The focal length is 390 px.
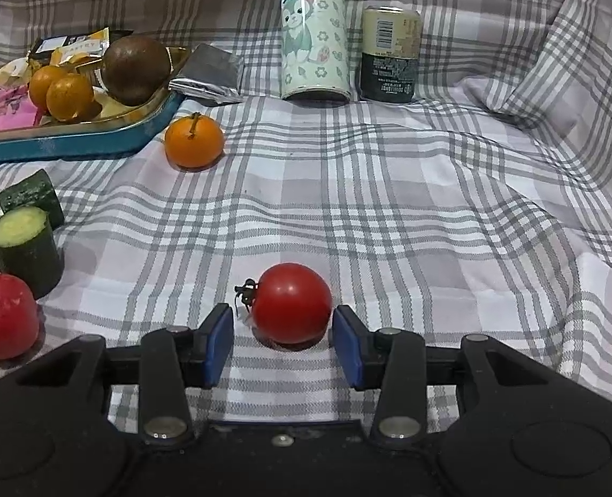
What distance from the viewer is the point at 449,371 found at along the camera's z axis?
89mm

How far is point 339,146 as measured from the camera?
0.291 metres

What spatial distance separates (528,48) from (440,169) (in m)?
0.195

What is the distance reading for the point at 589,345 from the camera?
13.7cm

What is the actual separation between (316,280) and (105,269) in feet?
0.376

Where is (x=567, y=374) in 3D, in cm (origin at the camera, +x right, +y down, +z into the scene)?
(11.0, 5.6, 13.7)

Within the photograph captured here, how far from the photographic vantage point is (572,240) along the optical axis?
18.5cm

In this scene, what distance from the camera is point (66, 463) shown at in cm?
4.4

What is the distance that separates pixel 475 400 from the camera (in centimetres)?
6.8

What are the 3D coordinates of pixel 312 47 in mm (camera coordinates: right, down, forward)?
(7, -176, 321)

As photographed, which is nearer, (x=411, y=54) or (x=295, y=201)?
(x=295, y=201)

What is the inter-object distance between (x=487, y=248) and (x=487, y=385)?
6.60 inches

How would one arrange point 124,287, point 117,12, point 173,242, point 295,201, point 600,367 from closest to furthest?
point 600,367, point 124,287, point 173,242, point 295,201, point 117,12

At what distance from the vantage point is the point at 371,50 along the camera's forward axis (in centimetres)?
33.9

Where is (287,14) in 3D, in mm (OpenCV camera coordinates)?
(-16, -219, 330)

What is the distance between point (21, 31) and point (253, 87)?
1.127 feet

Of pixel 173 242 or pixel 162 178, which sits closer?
pixel 173 242

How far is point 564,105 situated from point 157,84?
1.194 ft

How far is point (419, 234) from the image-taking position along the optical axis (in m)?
0.226

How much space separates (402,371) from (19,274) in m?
0.184

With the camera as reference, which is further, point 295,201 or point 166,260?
point 295,201

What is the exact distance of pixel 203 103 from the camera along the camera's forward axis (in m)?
0.322

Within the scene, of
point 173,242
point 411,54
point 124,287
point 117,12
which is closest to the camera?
point 124,287
